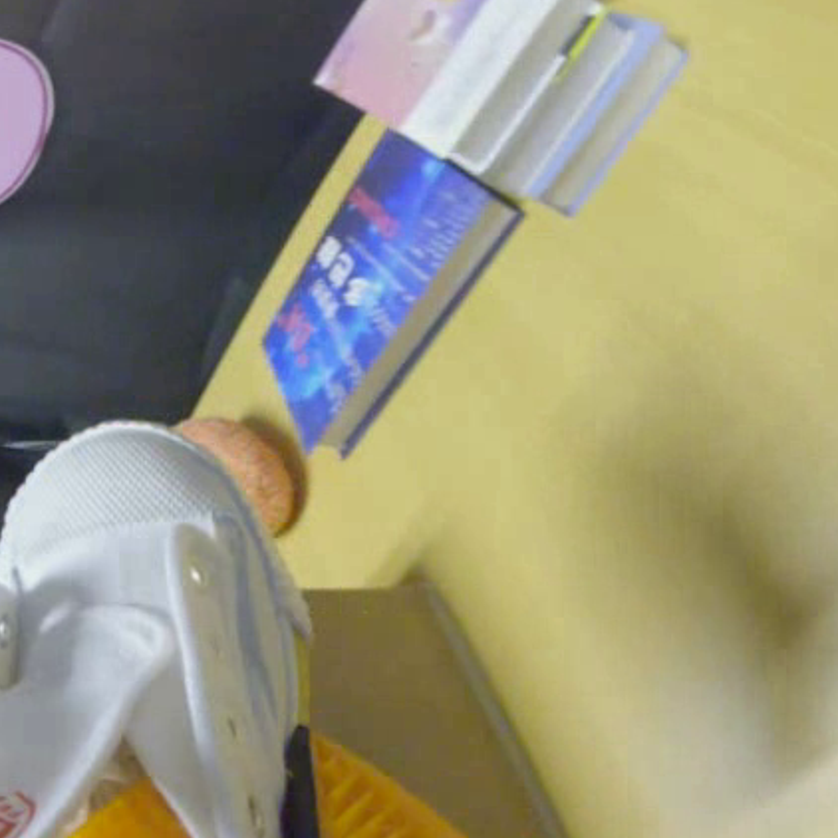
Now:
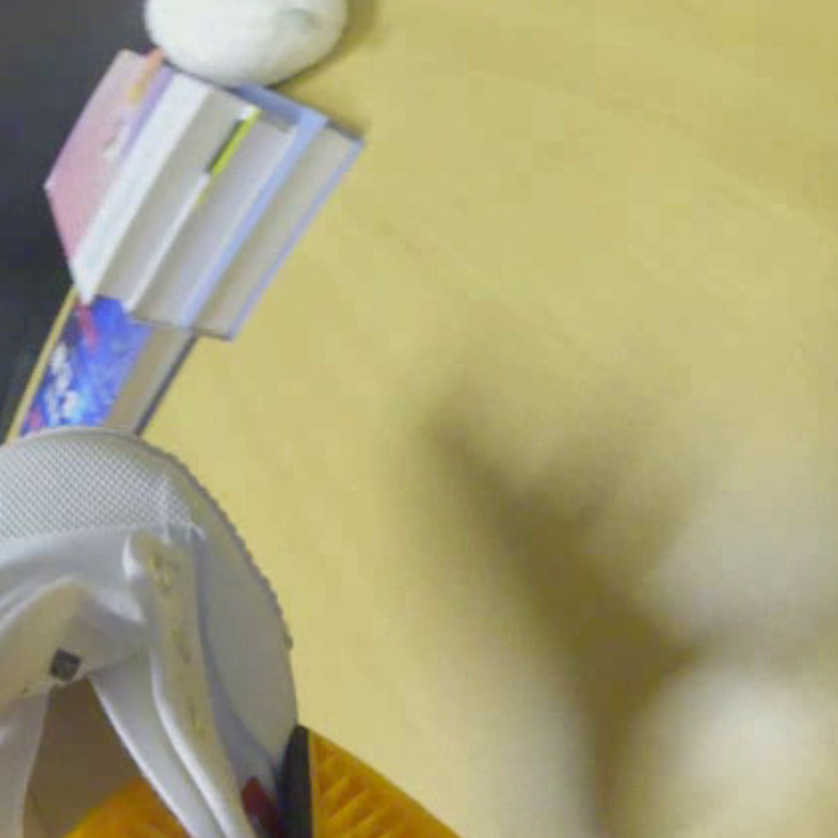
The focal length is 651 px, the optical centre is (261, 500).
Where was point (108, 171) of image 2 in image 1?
[432, 53]
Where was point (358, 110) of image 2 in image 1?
[674, 28]
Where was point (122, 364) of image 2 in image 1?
[441, 240]
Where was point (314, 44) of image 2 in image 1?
out of view
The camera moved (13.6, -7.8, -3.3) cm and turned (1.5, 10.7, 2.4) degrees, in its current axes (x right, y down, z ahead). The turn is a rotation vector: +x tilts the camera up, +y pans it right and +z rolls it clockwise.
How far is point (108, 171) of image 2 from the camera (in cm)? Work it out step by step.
Same point in image 1: (432, 53)
Lens distortion: too large to triangulate
Estimated depth: about 37.0 cm
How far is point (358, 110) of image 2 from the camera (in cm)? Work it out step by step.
Same point in image 1: (674, 28)
Lens distortion: too large to triangulate
Estimated depth: about 32.5 cm
